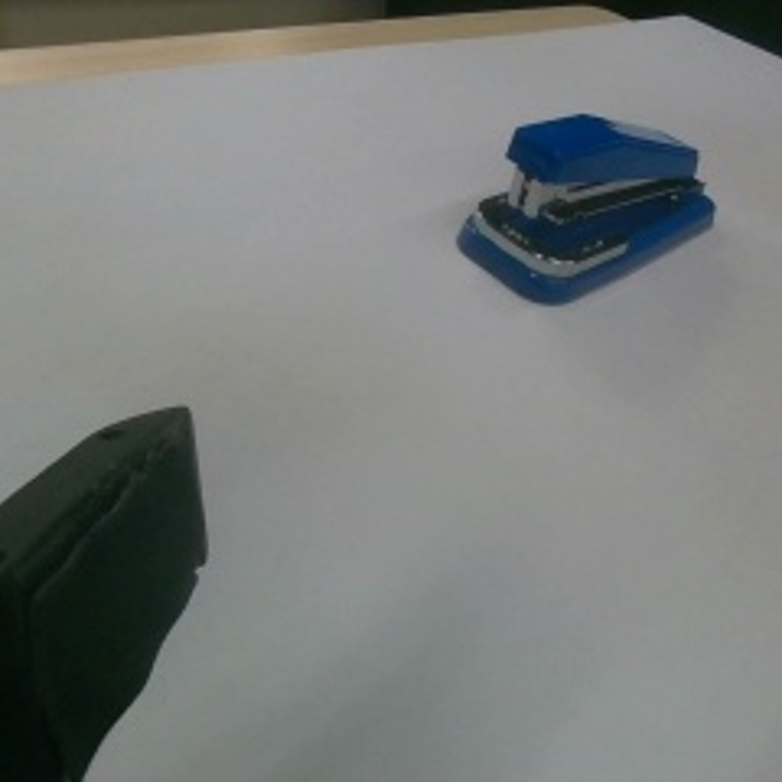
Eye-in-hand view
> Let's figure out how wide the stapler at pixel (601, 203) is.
0.068 meters
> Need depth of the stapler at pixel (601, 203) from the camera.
The stapler at pixel (601, 203) sits about 0.289 meters away.
